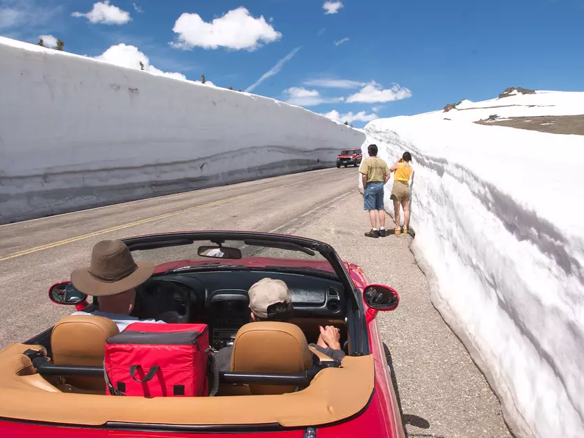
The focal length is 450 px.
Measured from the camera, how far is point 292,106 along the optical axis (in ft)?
119

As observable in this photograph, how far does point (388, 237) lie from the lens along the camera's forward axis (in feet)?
30.2

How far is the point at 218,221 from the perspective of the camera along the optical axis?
11.1 meters

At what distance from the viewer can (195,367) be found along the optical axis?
5.37 ft

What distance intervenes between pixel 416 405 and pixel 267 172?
94.6ft

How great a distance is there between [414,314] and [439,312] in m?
0.29

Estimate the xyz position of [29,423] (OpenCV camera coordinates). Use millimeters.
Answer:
(-878, 685, 1510)

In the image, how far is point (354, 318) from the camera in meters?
2.50

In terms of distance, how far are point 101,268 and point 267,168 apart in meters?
29.6

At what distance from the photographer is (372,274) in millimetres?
6524

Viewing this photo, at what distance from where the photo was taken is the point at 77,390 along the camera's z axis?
203 centimetres

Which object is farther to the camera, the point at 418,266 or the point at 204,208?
the point at 204,208

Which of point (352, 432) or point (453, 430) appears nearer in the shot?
point (352, 432)

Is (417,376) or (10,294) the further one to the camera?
(10,294)

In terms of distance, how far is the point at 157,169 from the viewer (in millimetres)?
20098

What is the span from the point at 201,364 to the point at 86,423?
415mm

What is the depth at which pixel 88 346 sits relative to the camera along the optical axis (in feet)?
6.15

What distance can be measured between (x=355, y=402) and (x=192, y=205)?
522 inches

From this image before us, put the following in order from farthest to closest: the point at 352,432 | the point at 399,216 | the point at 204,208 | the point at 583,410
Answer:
the point at 204,208, the point at 399,216, the point at 583,410, the point at 352,432

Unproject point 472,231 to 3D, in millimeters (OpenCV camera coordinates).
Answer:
(1939, 136, 4902)

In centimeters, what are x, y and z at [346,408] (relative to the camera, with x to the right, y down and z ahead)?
(19, 67, 161)

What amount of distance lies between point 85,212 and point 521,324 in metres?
13.4

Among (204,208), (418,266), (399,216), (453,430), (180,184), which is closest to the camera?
(453,430)
